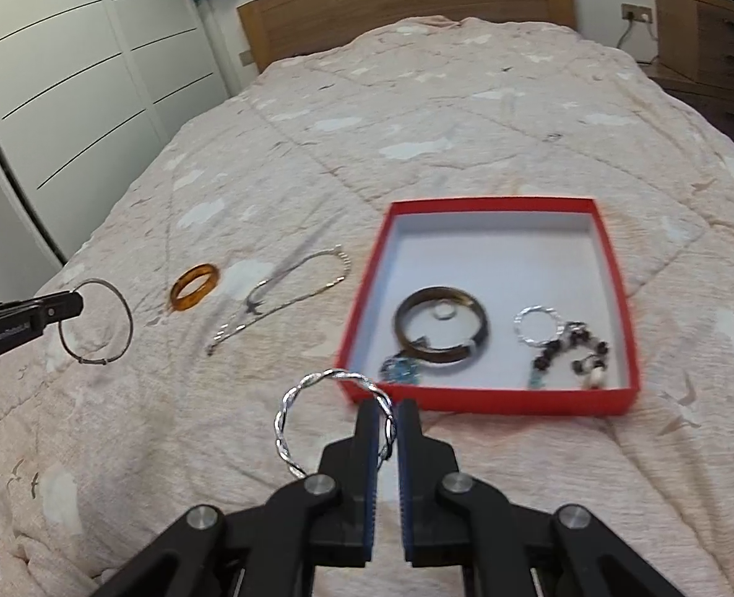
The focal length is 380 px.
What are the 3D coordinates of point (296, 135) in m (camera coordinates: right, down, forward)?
(-0.159, -0.358, 0.774)

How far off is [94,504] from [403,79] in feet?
3.673

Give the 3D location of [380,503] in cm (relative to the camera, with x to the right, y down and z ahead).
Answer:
(0.7, 12.3, 20.6)

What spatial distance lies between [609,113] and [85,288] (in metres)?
1.005

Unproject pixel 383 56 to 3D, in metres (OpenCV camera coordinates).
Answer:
(0.045, -0.836, 1.119)

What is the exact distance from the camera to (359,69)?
1.087 meters

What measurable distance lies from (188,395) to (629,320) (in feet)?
1.229

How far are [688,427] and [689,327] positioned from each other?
9.1 cm

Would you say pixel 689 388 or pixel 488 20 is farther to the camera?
pixel 488 20

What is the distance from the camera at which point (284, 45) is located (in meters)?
1.579

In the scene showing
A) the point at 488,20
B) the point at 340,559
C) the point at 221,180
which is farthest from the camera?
the point at 488,20

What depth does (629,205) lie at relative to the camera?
13.38 inches

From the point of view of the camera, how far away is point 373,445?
0.094 meters

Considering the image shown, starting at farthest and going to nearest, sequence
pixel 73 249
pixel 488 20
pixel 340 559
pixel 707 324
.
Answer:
pixel 488 20
pixel 73 249
pixel 707 324
pixel 340 559

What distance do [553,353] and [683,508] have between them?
0.152m

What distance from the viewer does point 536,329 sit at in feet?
0.910

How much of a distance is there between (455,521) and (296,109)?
3.511 ft

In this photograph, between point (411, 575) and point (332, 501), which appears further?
point (411, 575)

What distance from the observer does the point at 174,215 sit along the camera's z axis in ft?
2.141

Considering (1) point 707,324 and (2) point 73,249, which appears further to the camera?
(2) point 73,249

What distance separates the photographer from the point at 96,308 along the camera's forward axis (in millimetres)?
483

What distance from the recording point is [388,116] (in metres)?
0.729

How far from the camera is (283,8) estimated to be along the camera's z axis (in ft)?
4.720
